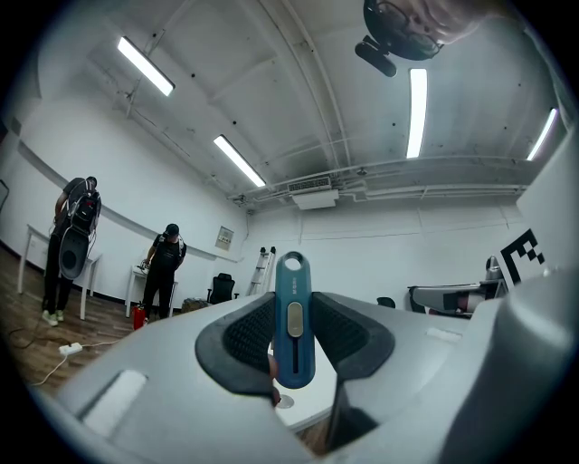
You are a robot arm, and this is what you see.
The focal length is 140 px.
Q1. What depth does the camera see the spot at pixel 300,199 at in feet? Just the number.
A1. 7.6

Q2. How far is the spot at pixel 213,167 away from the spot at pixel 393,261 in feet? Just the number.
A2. 10.9

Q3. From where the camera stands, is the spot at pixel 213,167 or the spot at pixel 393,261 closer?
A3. spot at pixel 393,261

